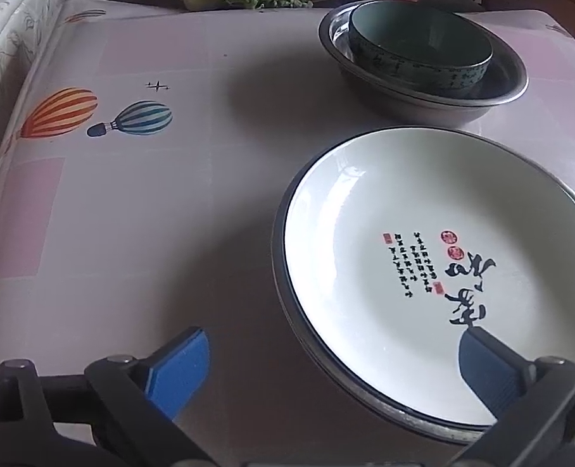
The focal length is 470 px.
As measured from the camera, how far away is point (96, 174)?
298mm

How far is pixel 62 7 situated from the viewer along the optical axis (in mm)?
514

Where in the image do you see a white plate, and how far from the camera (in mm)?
[449, 273], 247 mm

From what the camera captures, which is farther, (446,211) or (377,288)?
(446,211)

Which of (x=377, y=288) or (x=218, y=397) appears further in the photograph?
(x=377, y=288)

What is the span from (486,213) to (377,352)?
122mm

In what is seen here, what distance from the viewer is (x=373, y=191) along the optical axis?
10.58 inches

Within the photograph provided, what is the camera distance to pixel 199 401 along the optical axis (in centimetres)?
21.1

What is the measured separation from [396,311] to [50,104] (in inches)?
12.27

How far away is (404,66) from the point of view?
0.31 m

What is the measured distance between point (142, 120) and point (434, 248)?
0.745 feet

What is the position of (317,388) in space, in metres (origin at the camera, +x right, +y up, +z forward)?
(0.013, -0.075, 0.219)

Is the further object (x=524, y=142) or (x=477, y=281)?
(x=524, y=142)

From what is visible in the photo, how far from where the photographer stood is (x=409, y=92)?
0.30 meters

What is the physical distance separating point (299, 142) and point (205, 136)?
0.219 ft

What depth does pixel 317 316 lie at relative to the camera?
206mm

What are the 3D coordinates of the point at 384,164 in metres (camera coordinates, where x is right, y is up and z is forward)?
(0.057, 0.041, 0.276)

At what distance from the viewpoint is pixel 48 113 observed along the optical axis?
13.37 inches
